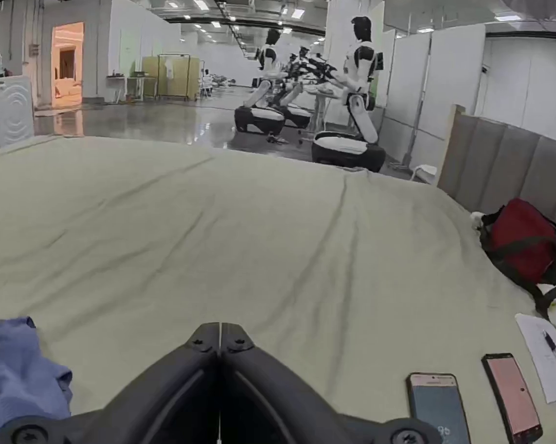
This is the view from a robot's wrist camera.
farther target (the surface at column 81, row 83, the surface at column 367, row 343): the surface at column 81, row 83
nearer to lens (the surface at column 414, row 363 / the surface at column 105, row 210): the surface at column 414, row 363
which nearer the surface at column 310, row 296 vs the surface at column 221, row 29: the surface at column 310, row 296
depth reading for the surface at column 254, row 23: 6246 mm
